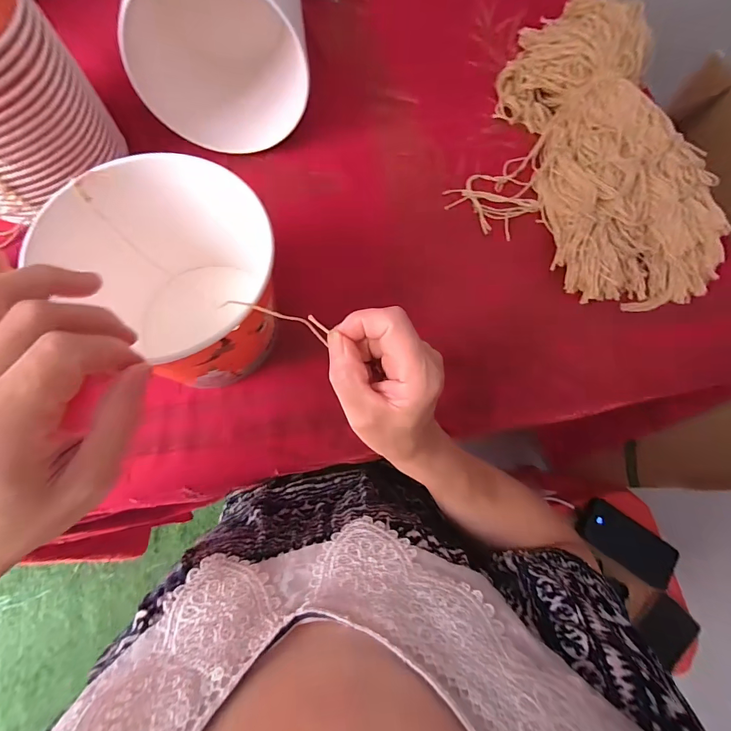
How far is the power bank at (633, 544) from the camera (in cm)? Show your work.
Opposite edges: (577, 510), (673, 574)
Actual size ≈ 19.3 cm
Size in pixels = √((673 - 577)² + (574 - 510)²) = 115 px
Focal length ≈ 380 px
Distance = focal length · actual size / size in pixels = 380 · 19.3 / 115 = 63.8 cm
